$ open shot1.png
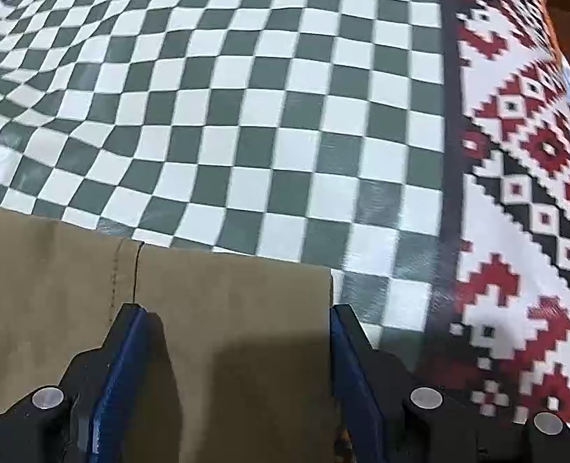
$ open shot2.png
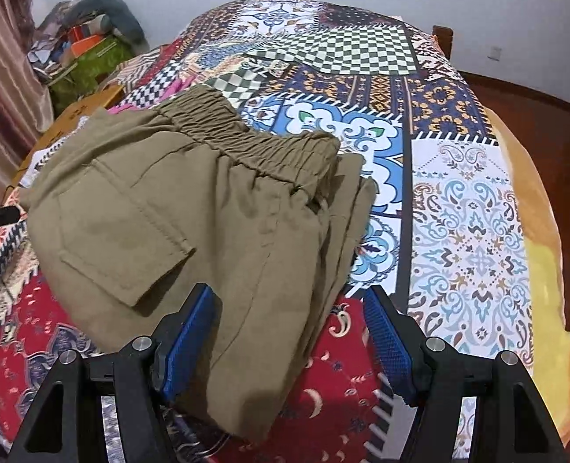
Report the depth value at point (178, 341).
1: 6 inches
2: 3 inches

2: 3 inches

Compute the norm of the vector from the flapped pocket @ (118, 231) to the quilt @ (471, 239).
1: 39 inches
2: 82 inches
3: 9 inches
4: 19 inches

3: 9 inches

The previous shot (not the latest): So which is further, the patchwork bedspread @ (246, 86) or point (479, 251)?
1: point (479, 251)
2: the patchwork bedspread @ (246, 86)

2: the patchwork bedspread @ (246, 86)

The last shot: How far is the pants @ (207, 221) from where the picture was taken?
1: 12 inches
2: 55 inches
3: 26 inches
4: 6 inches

4: 6 inches

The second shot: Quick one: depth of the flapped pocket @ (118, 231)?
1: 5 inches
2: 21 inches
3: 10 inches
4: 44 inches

1: 5 inches

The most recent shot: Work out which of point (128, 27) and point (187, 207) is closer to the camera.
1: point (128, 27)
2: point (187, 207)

2: point (187, 207)

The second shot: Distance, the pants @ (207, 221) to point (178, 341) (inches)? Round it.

3 inches.

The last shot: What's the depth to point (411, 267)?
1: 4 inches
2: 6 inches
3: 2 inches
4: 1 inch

2: 6 inches

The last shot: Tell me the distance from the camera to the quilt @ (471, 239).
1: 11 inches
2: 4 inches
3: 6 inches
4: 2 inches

3: 6 inches

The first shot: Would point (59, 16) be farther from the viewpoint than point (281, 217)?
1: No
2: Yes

2: Yes

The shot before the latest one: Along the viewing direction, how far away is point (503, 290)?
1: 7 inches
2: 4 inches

2: 4 inches

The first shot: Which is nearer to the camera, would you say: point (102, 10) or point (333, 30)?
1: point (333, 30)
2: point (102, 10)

1: point (333, 30)

